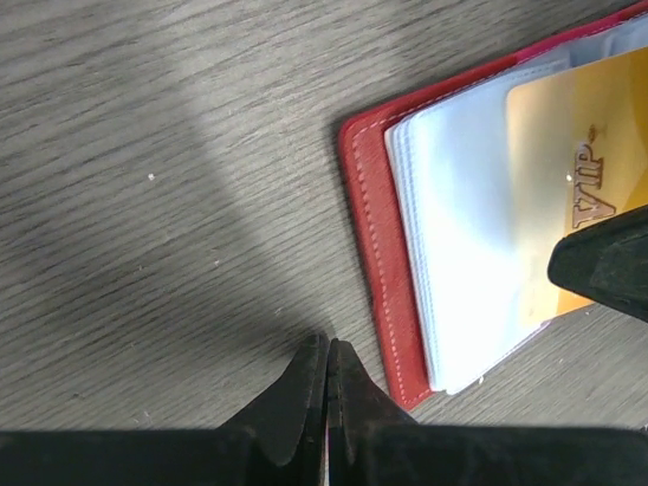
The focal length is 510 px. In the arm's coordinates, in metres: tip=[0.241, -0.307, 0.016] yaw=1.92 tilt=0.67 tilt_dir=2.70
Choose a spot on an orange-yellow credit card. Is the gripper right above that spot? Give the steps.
Orange-yellow credit card: at (589, 115)
Going straight down, the gripper lands at: (318, 343)
Offset right in the image ≈ 0.086 m
Offset up in the image ≈ 0.062 m
Image right, in the arm's axes = (cos(yaw), sin(yaw)) = (cos(1.92), sin(1.92)) = (-0.342, 0.940)
Image up, in the arm's axes = (-sin(yaw), cos(yaw)) = (-0.940, -0.342)
Move = offset right × image right + offset up × image up = 0.086 × (-0.342, 0.940) + 0.062 × (-0.940, -0.342) = (-0.088, 0.060) m
New position = tip + move = (0.241, -0.307) + (-0.088, 0.060) = (0.153, -0.247) m
Distance to move = √((-0.088)² + 0.060²) = 0.107 m
Lined up (within 0.02 m)? 0.107 ≥ 0.02, so no
